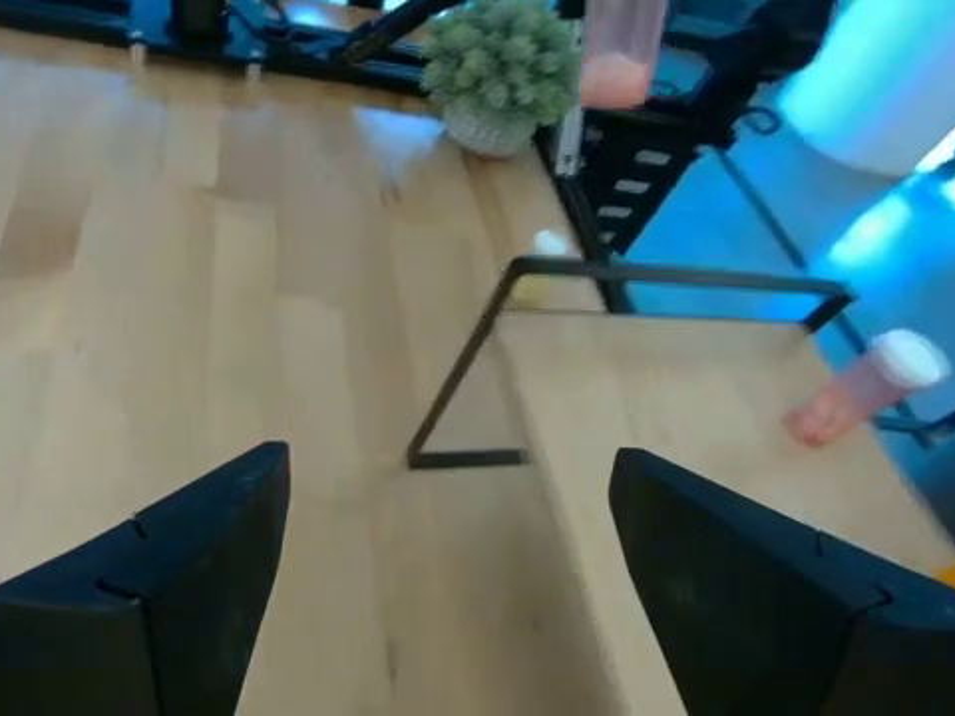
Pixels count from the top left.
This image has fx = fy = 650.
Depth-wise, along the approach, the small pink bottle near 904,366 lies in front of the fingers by 15.9 cm.
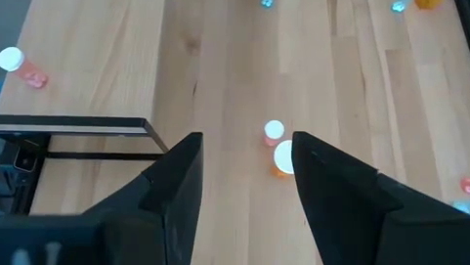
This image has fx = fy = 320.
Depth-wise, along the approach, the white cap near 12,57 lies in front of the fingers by 24.3 cm.
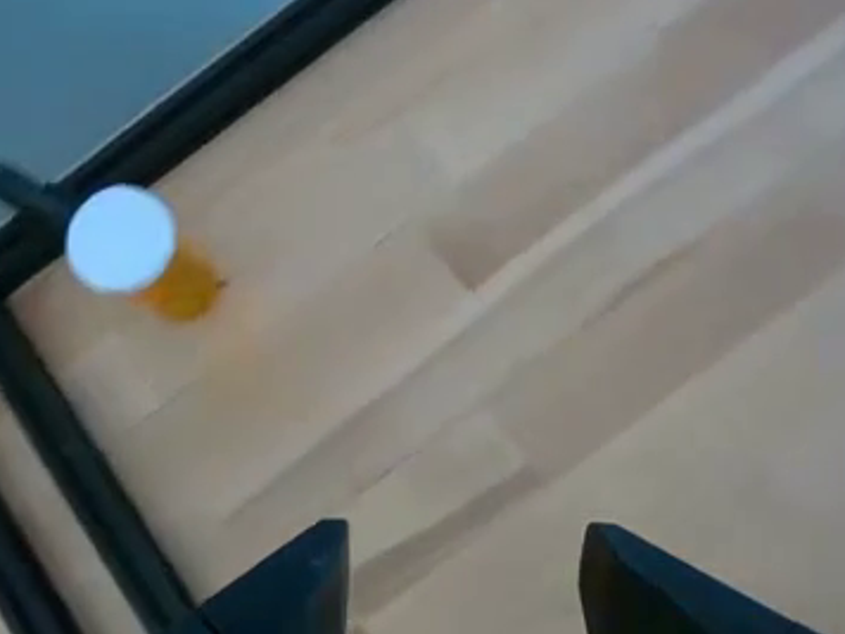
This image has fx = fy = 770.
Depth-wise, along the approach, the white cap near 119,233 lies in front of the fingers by 23.5 cm.
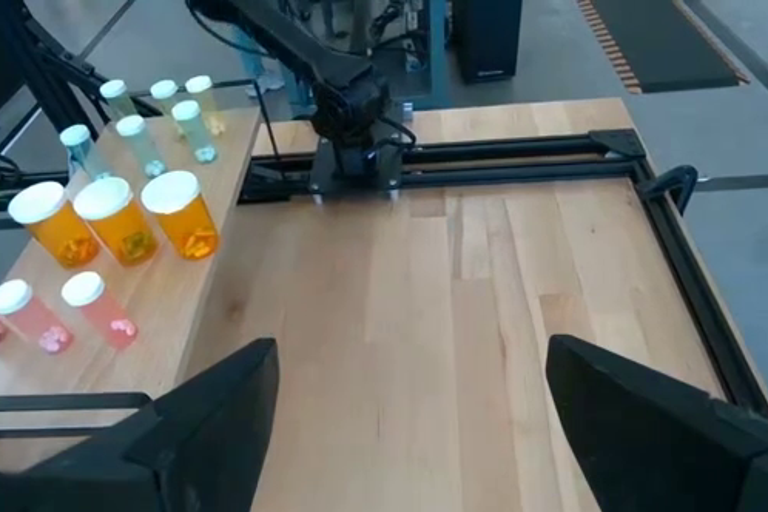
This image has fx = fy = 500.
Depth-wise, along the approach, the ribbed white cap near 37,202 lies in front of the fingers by 30.9 cm.
